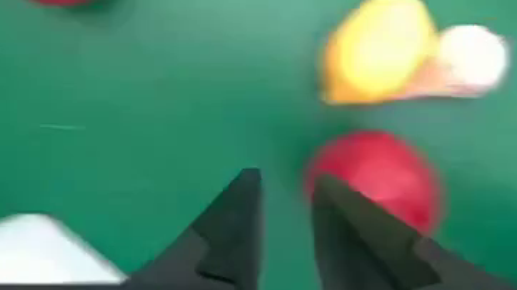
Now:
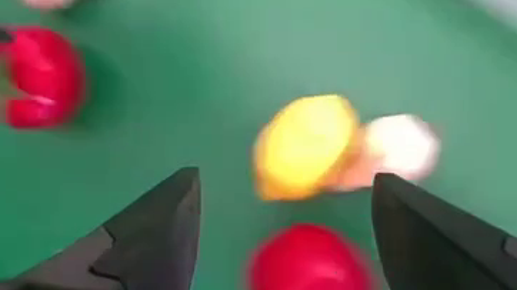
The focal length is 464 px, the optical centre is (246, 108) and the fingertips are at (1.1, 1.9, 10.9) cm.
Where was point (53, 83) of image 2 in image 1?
out of view
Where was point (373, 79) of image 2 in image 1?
out of view
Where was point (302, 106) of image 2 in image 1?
[381, 6]
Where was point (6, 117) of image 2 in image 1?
out of view
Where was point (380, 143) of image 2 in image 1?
[454, 53]
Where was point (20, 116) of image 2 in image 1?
out of view
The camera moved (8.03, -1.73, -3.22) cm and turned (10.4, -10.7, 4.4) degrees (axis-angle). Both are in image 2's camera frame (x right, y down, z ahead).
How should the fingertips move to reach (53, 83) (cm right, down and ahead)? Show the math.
In image 1: out of view, so can't triangulate
Depth: about 28.1 cm
Right of the camera = (x - centre x) * depth / focal length = (53 - 246) * 28.1 / 464 = -11.7 cm
Down from the camera = (y - centre y) * depth / focal length = (83 - 108) * 28.1 / 464 = -1.5 cm
Offset = (right, down, depth) - fingertips = (-11.7, -1.5, 28.1) - (1.1, 1.9, 10.9) = (-12.8, -3.4, 17.2) cm
Is that point where the fingertips would close? no
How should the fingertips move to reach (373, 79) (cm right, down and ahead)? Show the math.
In image 1: out of view, so can't triangulate
Depth: about 29.1 cm
Right of the camera = (x - centre x) * depth / focal length = (373 - 246) * 29.1 / 464 = 8.0 cm
Down from the camera = (y - centre y) * depth / focal length = (79 - 108) * 29.1 / 464 = -1.8 cm
Offset = (right, down, depth) - fingertips = (8.0, -1.8, 29.1) - (1.1, 1.9, 10.9) = (6.9, -3.7, 18.2) cm
Is that point where the fingertips would close? no
